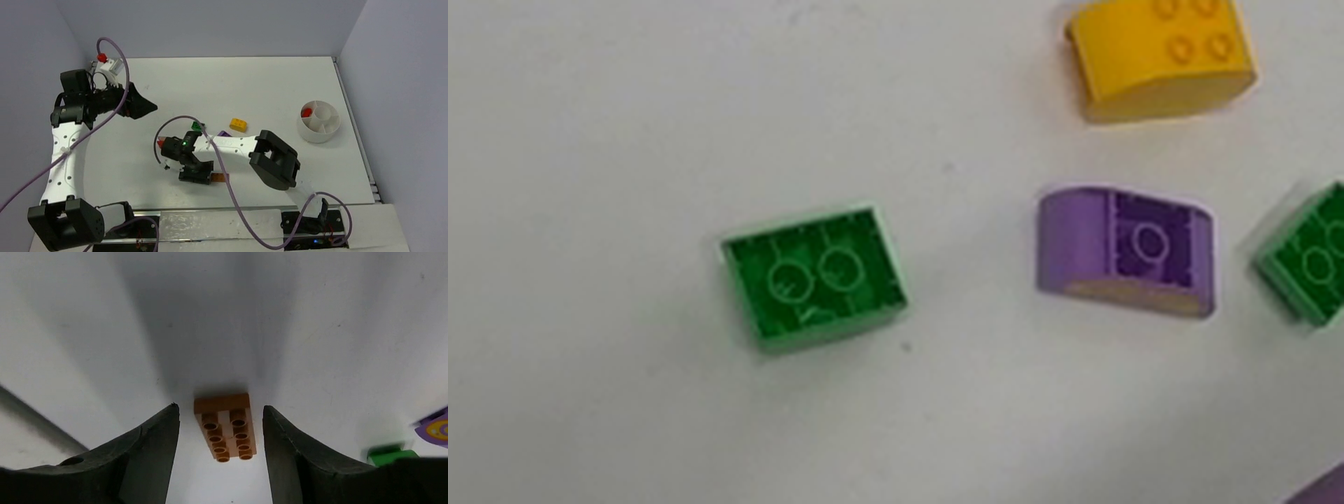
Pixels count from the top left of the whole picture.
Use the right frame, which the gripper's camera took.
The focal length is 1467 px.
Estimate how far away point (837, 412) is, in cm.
43.0
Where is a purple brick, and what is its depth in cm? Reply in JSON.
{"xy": [1125, 240], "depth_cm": 47.0}
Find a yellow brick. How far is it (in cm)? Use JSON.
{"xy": [1163, 50], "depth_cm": 47.3}
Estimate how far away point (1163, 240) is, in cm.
47.4
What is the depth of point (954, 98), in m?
0.475
